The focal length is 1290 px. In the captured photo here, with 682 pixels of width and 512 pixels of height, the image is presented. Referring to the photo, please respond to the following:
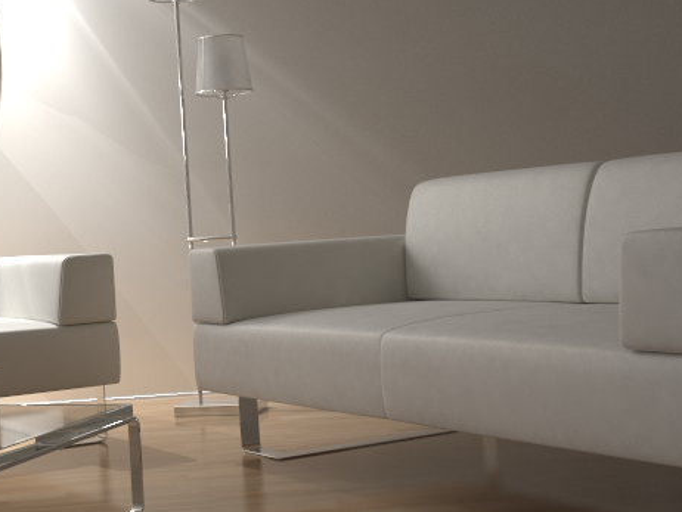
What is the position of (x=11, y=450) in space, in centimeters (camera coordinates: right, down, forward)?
(-61, 36, 239)

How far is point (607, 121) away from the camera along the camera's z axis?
534 cm

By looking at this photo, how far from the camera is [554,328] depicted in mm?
2608

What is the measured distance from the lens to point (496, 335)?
2.63 meters

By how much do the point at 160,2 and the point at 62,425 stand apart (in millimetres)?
2352

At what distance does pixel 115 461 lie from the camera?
12.0ft

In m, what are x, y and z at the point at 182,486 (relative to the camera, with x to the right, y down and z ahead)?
(-0.40, 0.57, 3.25)

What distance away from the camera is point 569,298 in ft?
10.7

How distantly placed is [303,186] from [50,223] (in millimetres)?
1005

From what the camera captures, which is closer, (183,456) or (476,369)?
(476,369)

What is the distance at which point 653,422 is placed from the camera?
228 centimetres

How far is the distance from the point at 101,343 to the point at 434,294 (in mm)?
997

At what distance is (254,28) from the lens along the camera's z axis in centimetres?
510

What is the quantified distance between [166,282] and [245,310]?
1.60 m

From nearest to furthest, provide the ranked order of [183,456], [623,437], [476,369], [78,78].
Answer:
[623,437]
[476,369]
[183,456]
[78,78]

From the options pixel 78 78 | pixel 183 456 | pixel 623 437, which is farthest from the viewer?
pixel 78 78

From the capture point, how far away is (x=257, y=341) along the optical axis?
3328mm

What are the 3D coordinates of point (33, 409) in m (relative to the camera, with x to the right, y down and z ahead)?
(-0.69, 0.34, 2.89)

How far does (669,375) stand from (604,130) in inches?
127

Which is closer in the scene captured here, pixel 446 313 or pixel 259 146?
pixel 446 313

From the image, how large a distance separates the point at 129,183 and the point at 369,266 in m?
1.59

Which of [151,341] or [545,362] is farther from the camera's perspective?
[151,341]

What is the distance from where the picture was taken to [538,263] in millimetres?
3360
